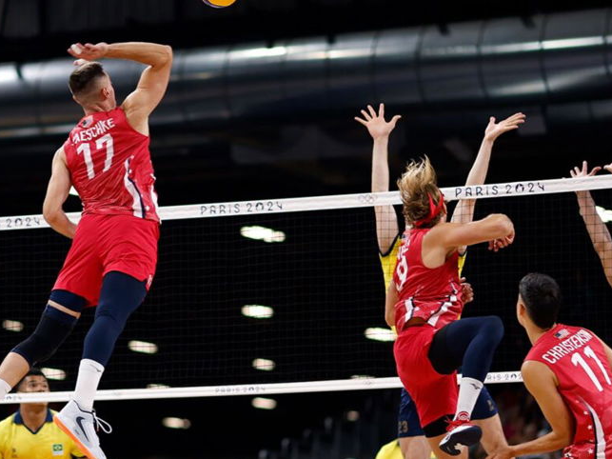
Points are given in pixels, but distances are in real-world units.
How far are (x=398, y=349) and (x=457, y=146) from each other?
15154mm

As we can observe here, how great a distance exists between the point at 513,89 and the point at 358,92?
2.38 meters

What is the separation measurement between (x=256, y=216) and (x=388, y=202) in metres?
18.8

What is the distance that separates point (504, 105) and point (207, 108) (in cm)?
470

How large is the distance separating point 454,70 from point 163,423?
81.8 feet

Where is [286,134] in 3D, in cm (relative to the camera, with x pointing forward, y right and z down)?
(2309, -32, -154)

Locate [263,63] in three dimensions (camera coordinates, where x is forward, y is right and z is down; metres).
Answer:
(22.20, -0.67, -2.59)

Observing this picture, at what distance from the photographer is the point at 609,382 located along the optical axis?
951cm

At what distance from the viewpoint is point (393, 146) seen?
2332cm

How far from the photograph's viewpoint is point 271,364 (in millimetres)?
34507

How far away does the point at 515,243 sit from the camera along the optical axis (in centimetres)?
2400

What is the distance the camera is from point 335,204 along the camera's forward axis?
1232cm

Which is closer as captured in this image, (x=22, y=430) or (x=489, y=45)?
(x=22, y=430)

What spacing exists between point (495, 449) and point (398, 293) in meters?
1.38

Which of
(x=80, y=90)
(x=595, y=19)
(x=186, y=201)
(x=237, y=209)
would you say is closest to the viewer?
(x=80, y=90)

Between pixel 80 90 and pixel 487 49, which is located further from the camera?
pixel 487 49

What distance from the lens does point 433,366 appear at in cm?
979

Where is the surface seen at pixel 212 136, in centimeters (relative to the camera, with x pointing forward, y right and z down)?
(2283, -149, -149)

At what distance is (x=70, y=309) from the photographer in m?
9.72

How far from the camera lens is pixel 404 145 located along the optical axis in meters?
23.0

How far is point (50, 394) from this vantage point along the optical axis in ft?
42.5

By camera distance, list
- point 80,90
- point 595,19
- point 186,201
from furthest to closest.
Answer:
point 186,201, point 595,19, point 80,90

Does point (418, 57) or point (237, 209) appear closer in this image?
point (237, 209)
